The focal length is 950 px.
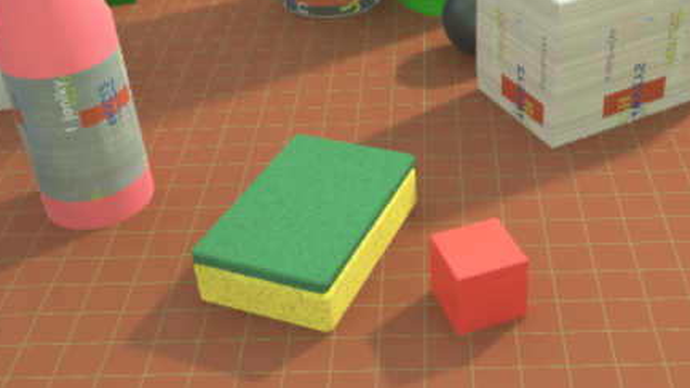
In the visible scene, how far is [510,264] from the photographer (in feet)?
1.101

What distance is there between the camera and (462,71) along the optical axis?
0.509 metres

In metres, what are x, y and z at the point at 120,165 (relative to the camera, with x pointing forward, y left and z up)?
(0.411, 0.096, 0.012)

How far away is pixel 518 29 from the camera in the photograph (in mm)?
435

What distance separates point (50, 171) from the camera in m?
0.406

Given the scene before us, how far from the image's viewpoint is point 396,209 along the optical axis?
15.47 inches

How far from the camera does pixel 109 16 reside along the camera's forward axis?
389 mm

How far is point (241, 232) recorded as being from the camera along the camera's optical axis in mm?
368

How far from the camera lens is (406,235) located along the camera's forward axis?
0.398 meters

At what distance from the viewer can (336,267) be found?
34.7 centimetres

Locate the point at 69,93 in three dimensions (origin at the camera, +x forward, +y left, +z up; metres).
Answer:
(0.383, 0.109, 0.040)
